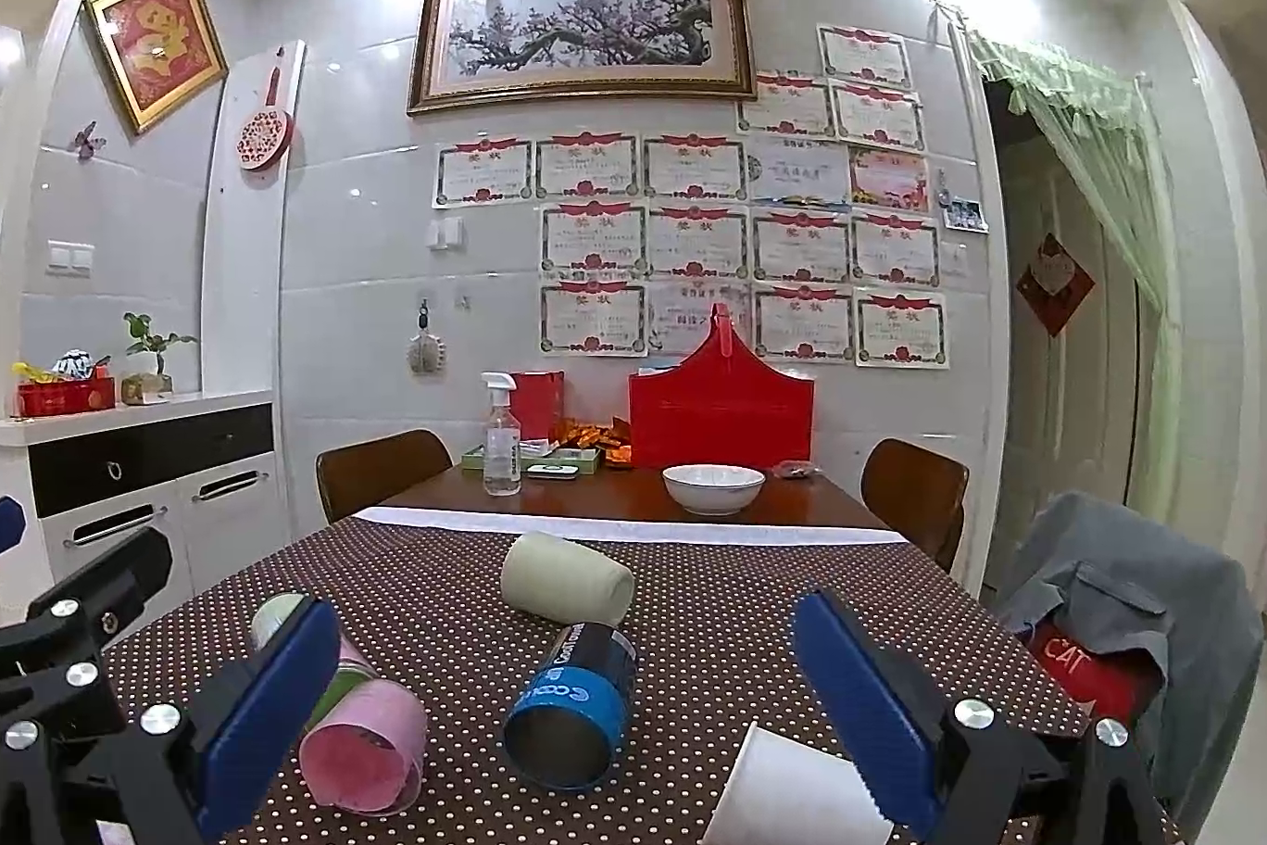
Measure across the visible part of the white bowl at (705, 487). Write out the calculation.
True size ≈ 14.8 cm
Edge pixels: (668, 490), (759, 490)
Size in the image = 759 - 668 = 91 px
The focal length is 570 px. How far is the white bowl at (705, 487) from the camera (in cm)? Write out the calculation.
Distance = focal length * true size / size in the image = 570 * 14.8 / 91 = 92.7 cm
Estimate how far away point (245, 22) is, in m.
1.500
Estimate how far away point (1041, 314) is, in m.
1.722
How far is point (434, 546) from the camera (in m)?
0.734
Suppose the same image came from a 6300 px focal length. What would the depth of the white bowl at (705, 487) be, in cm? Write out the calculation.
Distance = focal length * true size / size in the image = 6300 * 14.8 / 91 = 1024.6 cm
